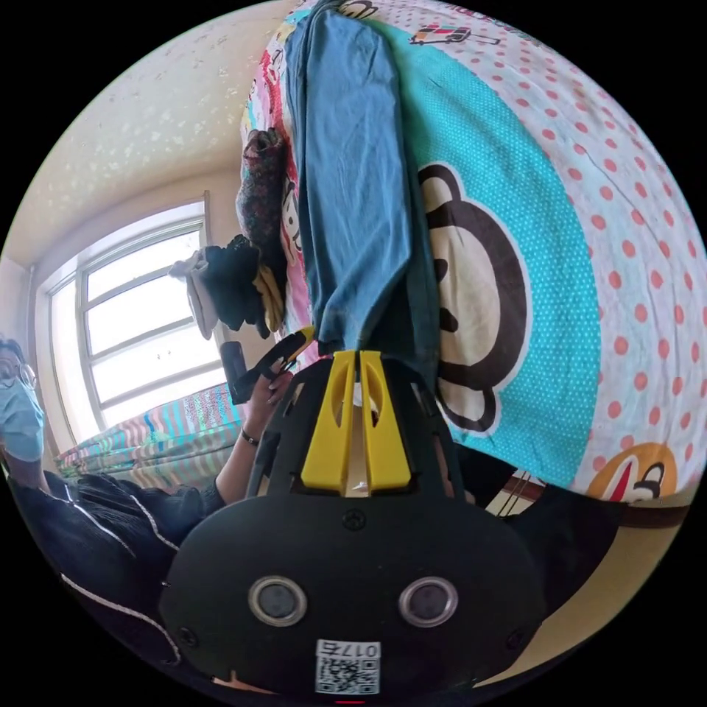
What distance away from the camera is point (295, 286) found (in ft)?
1.634

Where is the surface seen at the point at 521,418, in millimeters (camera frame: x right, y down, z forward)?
(112, 37, 104)

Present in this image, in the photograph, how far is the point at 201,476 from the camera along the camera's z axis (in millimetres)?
911

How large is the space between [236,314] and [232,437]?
824mm

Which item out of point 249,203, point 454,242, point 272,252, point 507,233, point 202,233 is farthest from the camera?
point 202,233

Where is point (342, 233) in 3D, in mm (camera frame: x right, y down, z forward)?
(-10, -164, 235)

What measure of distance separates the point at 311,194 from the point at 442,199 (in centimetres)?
23.1

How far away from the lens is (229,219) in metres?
1.143

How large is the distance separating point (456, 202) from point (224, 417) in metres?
1.401

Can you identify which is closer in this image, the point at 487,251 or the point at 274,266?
the point at 487,251

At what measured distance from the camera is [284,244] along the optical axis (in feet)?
1.617

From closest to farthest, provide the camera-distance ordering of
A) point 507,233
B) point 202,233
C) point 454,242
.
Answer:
point 507,233, point 454,242, point 202,233

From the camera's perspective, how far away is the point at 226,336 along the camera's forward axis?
1282 millimetres

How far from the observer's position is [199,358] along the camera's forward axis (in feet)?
4.351

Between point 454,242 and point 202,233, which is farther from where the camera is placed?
point 202,233

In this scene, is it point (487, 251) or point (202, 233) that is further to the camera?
point (202, 233)

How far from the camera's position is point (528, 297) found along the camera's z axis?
89 millimetres

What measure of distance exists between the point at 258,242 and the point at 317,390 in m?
0.625

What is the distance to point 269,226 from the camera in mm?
478

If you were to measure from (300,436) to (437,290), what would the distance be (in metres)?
0.142

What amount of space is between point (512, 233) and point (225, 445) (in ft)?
4.474

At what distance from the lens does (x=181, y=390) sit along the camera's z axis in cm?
124.6

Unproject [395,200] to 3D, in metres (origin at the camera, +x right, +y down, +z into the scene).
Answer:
(0.037, -0.130, 0.135)
